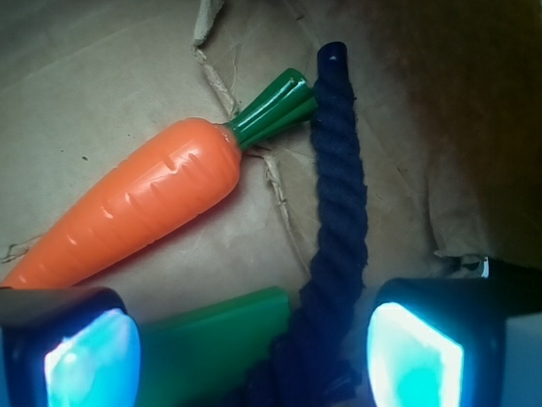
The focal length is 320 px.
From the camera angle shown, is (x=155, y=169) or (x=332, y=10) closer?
(x=155, y=169)

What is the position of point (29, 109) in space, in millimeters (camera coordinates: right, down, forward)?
(-93, -36, 111)

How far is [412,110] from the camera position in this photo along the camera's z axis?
134 millimetres

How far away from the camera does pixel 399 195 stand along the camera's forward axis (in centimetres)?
13.8

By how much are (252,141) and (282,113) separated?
0.048ft

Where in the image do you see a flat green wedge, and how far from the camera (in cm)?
(211, 343), 10.1 cm

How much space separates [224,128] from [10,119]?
84mm

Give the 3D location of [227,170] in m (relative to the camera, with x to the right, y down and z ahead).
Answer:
(-0.014, -0.011, 0.104)

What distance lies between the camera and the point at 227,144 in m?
0.10

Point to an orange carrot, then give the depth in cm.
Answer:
(143, 203), 9.5 cm

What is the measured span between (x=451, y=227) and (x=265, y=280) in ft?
0.25

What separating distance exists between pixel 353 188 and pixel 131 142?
0.281 feet

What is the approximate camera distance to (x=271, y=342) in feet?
0.33

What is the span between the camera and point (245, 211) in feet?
0.41

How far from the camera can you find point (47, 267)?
3.64 inches

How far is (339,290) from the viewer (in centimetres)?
10.6

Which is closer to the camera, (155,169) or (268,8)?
(155,169)

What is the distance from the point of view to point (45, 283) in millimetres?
93

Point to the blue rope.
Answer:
(339, 203)
